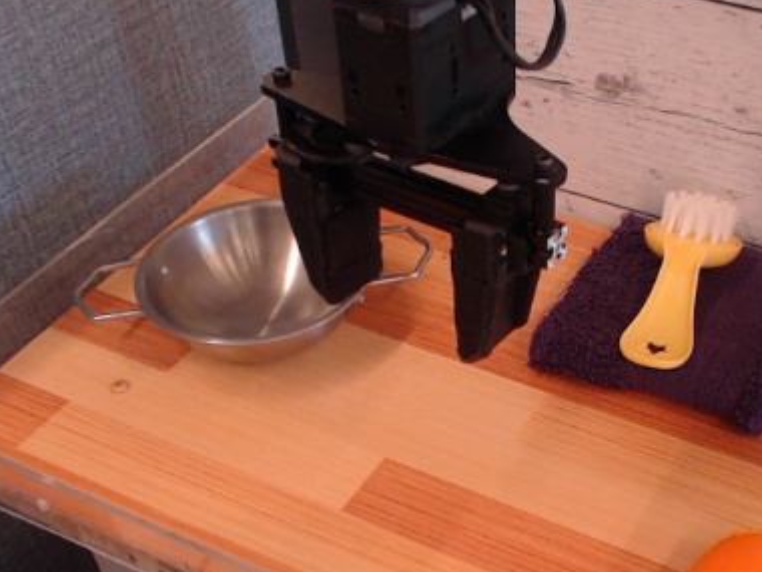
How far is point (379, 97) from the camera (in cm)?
32.2
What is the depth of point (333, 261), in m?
0.38
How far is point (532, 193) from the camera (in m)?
0.33
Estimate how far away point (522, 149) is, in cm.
32.6
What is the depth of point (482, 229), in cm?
32.6
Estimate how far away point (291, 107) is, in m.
0.36
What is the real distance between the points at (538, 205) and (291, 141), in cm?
8.3
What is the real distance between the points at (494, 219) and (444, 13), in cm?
5.4
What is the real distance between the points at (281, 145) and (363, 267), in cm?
5.0
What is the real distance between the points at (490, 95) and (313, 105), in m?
0.05
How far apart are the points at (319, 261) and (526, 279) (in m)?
0.07
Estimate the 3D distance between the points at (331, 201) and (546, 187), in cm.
8.0
